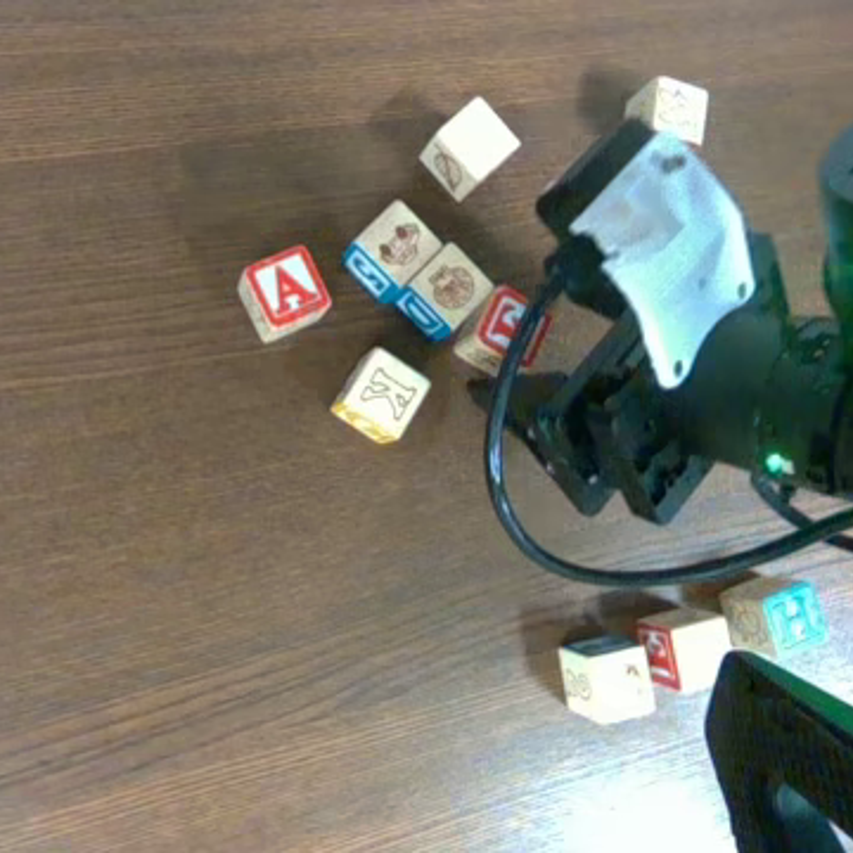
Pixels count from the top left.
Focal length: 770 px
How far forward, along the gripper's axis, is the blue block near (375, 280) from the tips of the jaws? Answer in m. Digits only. 0.287
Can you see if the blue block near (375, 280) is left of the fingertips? no
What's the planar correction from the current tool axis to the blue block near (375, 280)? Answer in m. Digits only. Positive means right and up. [0.018, -0.026]
